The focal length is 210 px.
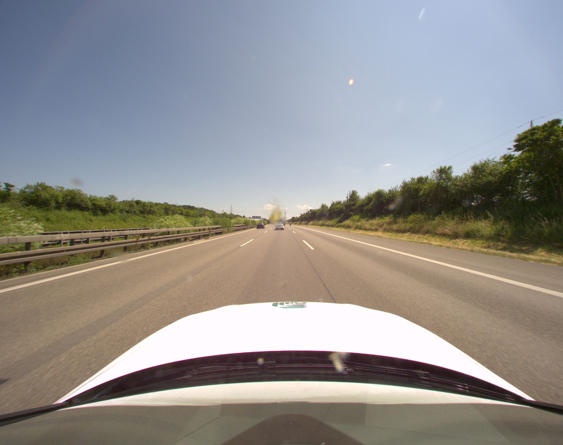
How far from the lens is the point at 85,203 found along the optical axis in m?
37.0

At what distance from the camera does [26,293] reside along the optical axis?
5.05 m

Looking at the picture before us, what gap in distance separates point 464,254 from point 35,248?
55.8ft

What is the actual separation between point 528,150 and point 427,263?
464 inches

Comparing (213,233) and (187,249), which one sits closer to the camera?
(187,249)

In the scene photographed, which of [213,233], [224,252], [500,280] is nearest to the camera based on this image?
[500,280]

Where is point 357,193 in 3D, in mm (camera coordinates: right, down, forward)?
(19217, -7239, 53184)

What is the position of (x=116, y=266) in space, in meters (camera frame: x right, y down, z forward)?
(-6.04, 1.60, 7.98)

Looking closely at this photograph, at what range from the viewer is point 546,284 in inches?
191

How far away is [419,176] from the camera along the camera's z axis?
26.3 meters

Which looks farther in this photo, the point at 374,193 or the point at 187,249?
the point at 374,193

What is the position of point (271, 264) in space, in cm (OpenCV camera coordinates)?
(-35, 150, 770)

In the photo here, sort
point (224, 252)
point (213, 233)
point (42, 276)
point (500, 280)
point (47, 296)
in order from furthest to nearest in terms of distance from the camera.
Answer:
point (213, 233) > point (224, 252) > point (42, 276) > point (500, 280) > point (47, 296)

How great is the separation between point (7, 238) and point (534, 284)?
45.2ft

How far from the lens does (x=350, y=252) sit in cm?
1028

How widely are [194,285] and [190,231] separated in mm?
15470

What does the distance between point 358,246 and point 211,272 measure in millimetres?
9135

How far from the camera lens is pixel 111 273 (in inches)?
272

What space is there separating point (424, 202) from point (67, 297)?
29946mm

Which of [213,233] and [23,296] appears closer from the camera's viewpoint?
[23,296]

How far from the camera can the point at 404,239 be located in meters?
16.7

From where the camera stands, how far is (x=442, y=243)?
42.1 ft

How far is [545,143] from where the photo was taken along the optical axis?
11.5 m
